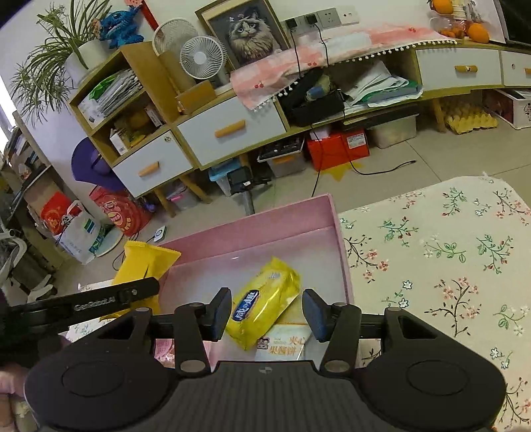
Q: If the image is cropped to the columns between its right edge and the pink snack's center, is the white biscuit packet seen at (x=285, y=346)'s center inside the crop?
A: yes
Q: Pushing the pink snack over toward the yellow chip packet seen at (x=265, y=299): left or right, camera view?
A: right
